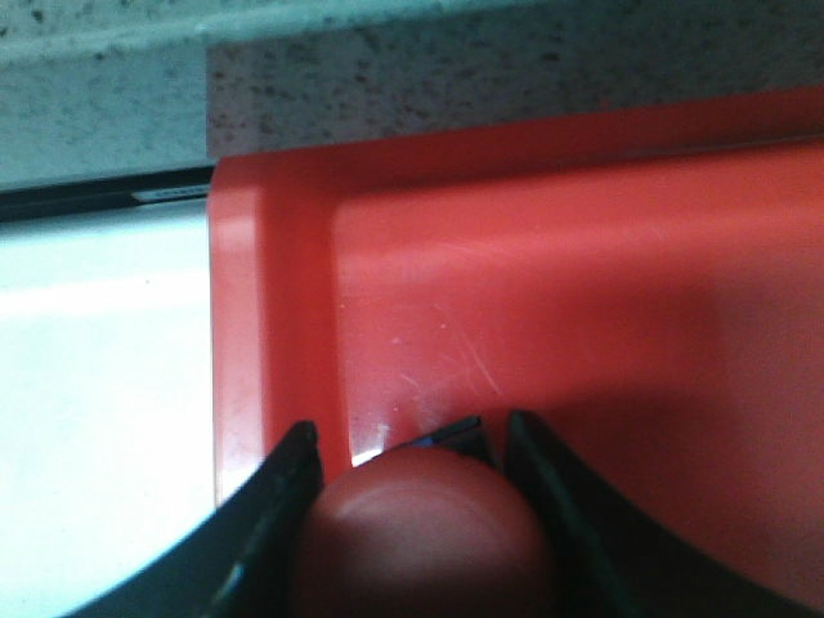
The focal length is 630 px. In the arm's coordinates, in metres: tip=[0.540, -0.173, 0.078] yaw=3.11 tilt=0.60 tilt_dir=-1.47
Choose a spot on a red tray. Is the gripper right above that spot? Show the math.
Red tray: at (413, 283)
Where the gripper would land: (424, 468)
Offset right in the image ≈ -0.007 m
Offset up in the image ≈ 0.048 m
Image right, in the arm's axes = (cos(yaw), sin(yaw)) = (cos(3.11), sin(3.11)) = (-1.000, 0.032)
Image up, in the arm's axes = (-sin(yaw), cos(yaw)) = (-0.032, -1.000)
Move = offset right × image right + offset up × image up = -0.007 × (-1.000, 0.032) + 0.048 × (-0.032, -1.000) = (0.005, -0.048) m
New position = tip + move = (0.540, -0.173) + (0.005, -0.048) = (0.545, -0.221) m
Length of the move = √(0.005² + (-0.048)²) = 0.048 m
Lined up (within 0.02 m)? 0.048 ≥ 0.02, so no
